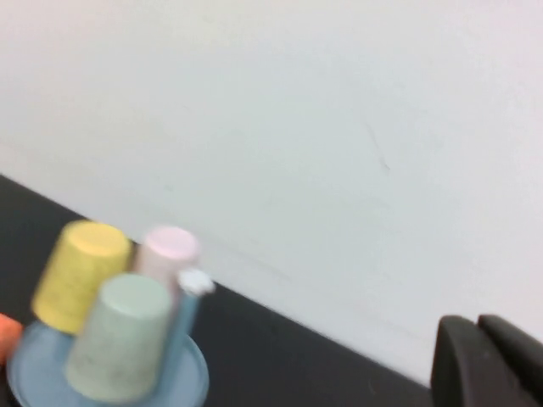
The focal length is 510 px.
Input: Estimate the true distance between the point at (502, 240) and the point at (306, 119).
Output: 8.6 in
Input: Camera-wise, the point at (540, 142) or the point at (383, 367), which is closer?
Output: the point at (540, 142)
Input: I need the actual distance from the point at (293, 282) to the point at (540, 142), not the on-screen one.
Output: 11.0 in
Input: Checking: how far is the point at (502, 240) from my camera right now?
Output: 19.2 in
